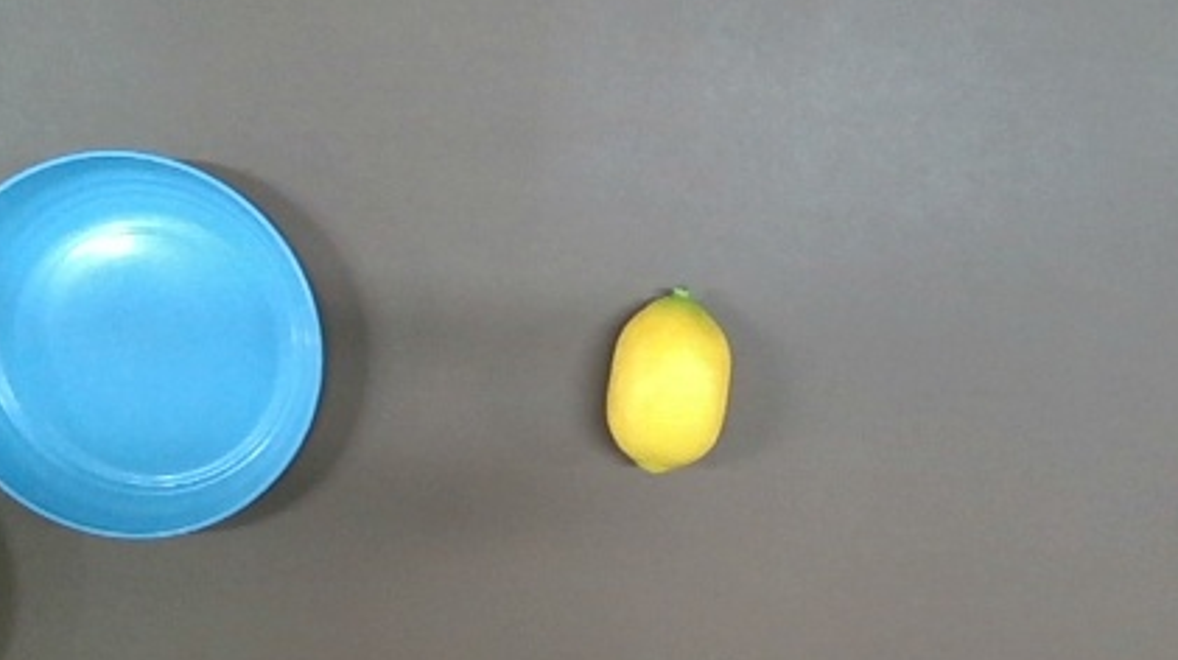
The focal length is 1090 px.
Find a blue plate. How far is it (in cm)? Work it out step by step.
Position in the image: (121, 314)
Edges: (125, 152), (125, 535)
Size in the image = 535 - 152 = 383 px
Real size ≈ 19.8 cm
Depth = focal length · real size / size in the image = 1090 · 19.8 / 383 = 56.3 cm
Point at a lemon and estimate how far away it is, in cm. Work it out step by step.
Position in the image: (675, 359)
Edges: (668, 295), (668, 471)
Size in the image = 471 - 295 = 176 px
Real size ≈ 8.7 cm
Depth = focal length · real size / size in the image = 1090 · 8.7 / 176 = 53.9 cm
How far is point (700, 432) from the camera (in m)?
0.526
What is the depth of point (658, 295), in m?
0.574
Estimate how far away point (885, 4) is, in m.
0.555
